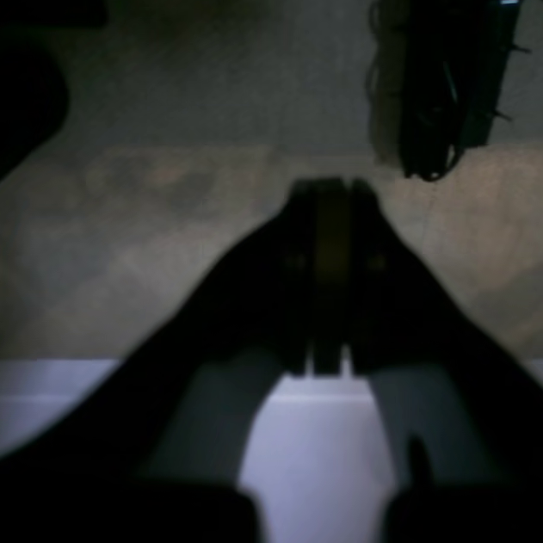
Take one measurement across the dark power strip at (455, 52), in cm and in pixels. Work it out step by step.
Actual size ≈ 10.7 cm
Endpoints: (406, 47), (508, 58)
Apparent size = √((508 − 406)² + (58 − 47)²) = 103 px
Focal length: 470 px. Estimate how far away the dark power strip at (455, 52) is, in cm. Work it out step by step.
Distance = focal length × actual size / apparent size = 470 × 10.7 / 103 = 48.8 cm
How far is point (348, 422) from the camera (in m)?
0.931
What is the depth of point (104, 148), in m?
0.636
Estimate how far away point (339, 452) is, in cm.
90.1
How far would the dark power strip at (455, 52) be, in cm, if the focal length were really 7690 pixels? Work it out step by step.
Distance = focal length × actual size / apparent size = 7690 × 10.7 / 103 = 798.9 cm
